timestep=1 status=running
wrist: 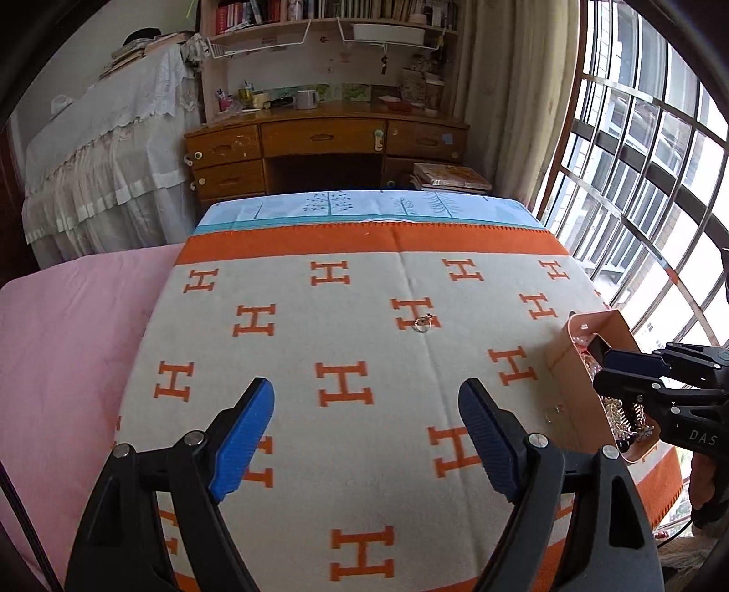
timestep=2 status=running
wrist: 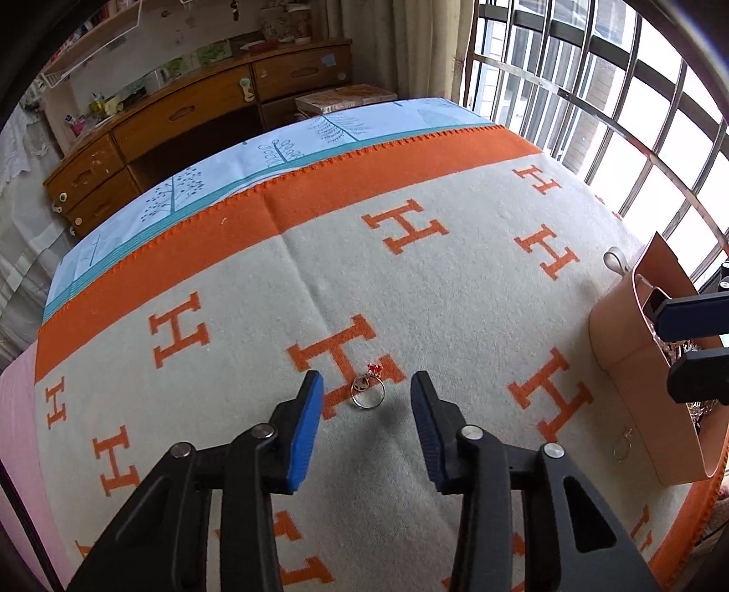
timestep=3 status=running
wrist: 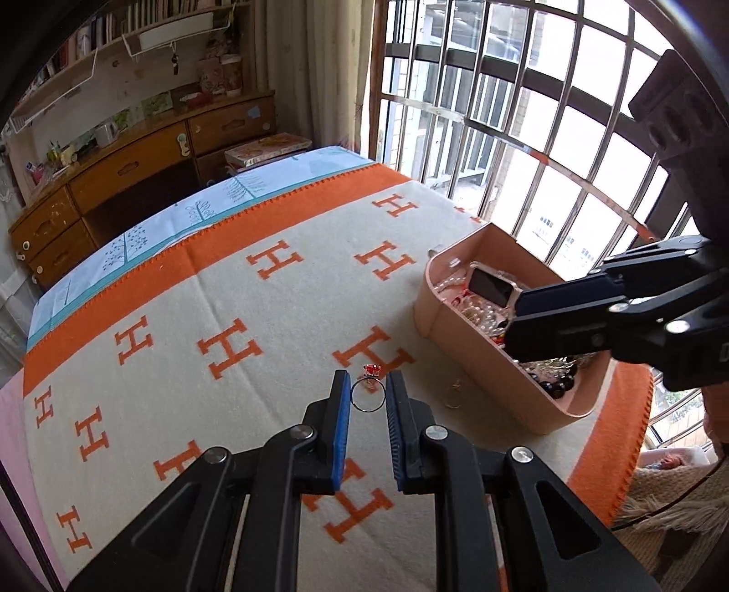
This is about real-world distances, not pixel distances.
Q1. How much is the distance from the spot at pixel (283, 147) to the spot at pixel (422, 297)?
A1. 77.4 cm.

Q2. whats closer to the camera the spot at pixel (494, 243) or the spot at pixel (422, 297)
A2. The spot at pixel (422, 297).

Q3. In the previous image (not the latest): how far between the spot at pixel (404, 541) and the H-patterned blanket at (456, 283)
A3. 14.6 cm.

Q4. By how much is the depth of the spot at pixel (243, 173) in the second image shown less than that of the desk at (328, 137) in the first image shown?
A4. 69.3 cm.

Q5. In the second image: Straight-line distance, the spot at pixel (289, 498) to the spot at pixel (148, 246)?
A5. 23.9 cm.

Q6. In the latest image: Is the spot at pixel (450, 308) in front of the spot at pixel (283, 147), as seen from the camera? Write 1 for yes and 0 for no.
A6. 1

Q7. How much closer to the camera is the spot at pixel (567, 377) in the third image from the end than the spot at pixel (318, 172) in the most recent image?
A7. 18.5 cm.

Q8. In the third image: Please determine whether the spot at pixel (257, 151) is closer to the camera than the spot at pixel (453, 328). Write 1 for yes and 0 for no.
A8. 0

